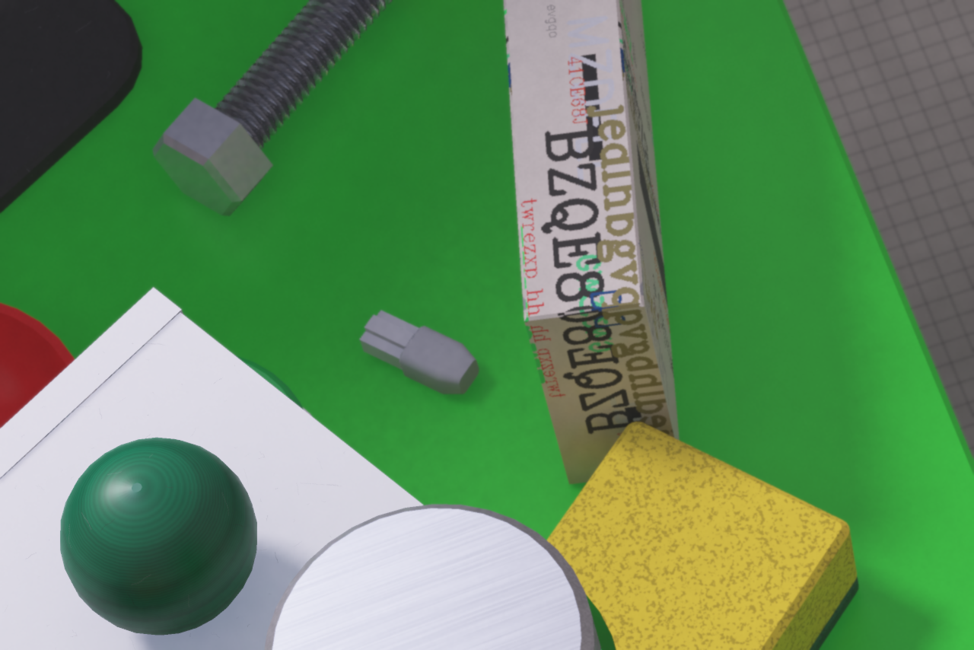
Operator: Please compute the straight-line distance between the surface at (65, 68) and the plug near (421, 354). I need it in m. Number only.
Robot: 0.16
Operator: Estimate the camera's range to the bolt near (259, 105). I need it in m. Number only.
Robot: 1.27
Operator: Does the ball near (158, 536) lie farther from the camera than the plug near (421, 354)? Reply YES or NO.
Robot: NO
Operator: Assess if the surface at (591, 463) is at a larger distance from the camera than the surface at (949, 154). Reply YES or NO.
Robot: NO
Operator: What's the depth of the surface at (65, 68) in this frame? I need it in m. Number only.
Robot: 1.30
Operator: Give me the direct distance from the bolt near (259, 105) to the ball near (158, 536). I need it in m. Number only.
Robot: 0.46
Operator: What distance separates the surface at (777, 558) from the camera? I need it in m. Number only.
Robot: 1.14
